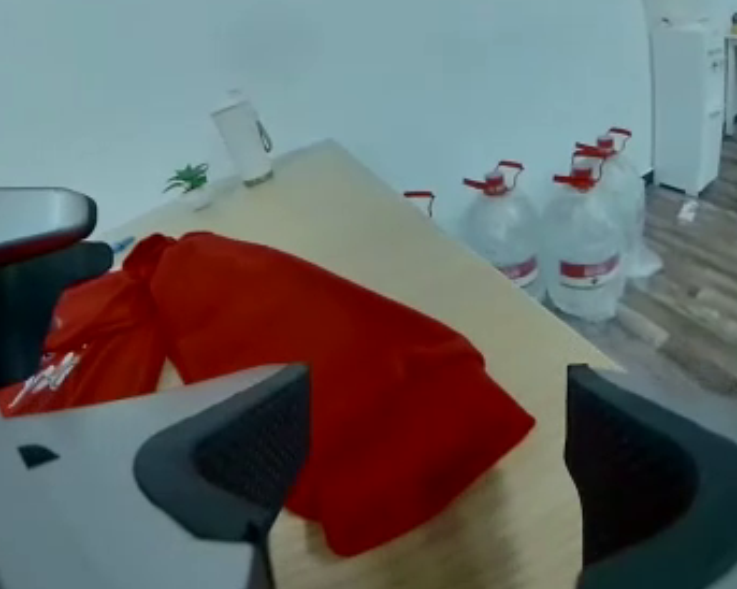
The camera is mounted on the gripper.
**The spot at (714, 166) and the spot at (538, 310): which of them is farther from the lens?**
The spot at (714, 166)

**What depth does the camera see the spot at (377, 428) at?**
Approximately 6.0 inches

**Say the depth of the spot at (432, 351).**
Approximately 6.4 inches

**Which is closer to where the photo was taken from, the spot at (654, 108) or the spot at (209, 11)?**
The spot at (209, 11)

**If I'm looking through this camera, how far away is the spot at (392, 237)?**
Approximately 11.9 inches

